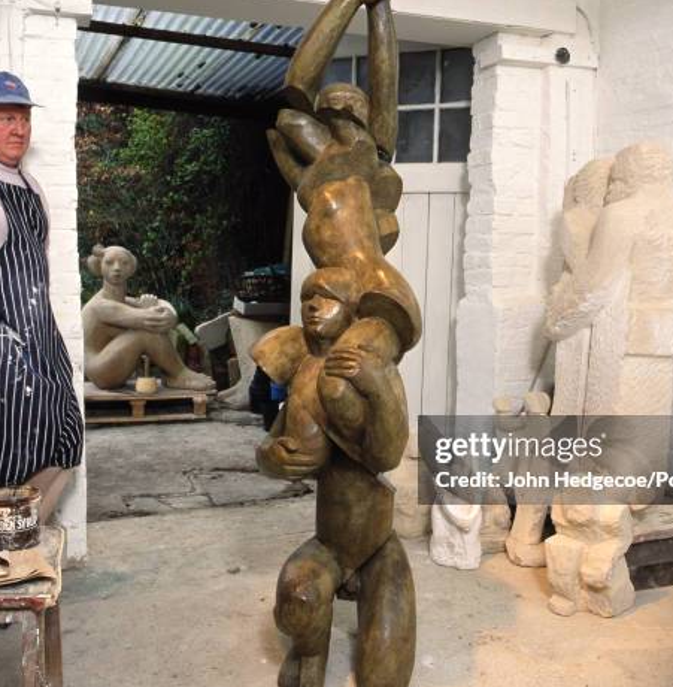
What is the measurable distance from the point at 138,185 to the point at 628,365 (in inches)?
303

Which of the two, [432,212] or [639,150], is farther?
[432,212]

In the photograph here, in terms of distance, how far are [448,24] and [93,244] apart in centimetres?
691

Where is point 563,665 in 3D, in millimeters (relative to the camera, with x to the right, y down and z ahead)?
(756, 1070, 2831)

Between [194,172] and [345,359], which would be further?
[194,172]

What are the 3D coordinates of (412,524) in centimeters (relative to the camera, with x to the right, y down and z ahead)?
(36, 85, 397)

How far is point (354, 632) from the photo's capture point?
3059 mm

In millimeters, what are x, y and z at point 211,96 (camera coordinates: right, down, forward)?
(-1150, -2266, 7596)

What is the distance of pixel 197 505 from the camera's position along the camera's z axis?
179 inches

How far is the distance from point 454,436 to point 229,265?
5549 millimetres

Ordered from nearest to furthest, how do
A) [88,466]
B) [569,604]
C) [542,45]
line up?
[569,604], [542,45], [88,466]

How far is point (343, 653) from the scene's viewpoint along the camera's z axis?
9.53ft

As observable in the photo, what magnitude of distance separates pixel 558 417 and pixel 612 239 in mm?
826

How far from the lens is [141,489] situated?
191 inches

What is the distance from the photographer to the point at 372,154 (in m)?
2.55

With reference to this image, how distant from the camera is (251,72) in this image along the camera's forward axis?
689 cm

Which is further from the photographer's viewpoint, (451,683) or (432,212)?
(432,212)

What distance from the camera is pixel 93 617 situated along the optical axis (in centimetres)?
315

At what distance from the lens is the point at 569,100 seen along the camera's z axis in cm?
441

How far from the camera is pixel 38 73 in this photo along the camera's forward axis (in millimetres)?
3466

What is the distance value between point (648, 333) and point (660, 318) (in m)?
0.08

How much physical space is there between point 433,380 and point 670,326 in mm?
1809

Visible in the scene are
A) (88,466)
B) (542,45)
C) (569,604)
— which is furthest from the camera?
(88,466)
